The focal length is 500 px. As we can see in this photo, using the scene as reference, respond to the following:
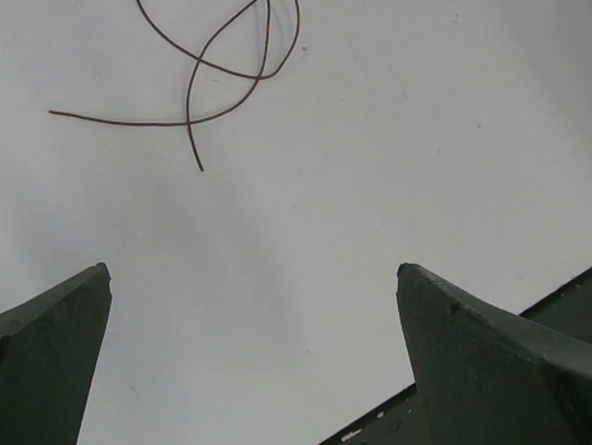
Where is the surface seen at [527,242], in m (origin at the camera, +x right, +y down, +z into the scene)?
(0.175, 0.015, 0.387)

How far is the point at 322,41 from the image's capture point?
14.50 inches

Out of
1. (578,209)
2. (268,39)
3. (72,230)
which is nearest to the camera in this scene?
(72,230)

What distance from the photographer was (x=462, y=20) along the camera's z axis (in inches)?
15.47

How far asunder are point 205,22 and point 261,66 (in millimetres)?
52

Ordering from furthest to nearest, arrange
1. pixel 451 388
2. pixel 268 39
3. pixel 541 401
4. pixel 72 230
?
pixel 268 39 > pixel 72 230 > pixel 451 388 > pixel 541 401

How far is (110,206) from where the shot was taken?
327 millimetres

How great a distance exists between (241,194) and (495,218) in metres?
0.192

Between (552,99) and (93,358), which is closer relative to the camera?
(93,358)

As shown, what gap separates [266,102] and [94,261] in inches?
6.45

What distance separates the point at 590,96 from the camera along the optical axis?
41.0 cm

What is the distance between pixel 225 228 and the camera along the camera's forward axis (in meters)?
0.342

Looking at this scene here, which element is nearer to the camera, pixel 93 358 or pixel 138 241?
pixel 93 358

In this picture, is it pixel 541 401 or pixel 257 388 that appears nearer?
pixel 541 401

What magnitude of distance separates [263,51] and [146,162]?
0.386 ft

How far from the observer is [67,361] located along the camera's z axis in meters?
0.113

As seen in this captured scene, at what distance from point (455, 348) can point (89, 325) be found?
0.091 m

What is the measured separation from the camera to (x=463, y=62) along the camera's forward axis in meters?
0.390

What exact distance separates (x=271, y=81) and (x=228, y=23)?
5.2 centimetres

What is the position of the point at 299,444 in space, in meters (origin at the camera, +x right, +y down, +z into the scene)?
(0.002, 0.151, 0.340)

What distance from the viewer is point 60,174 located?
0.322 metres

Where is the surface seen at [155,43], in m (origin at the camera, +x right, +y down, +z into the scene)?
(-0.100, -0.127, 0.343)

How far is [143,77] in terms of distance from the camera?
0.339 metres
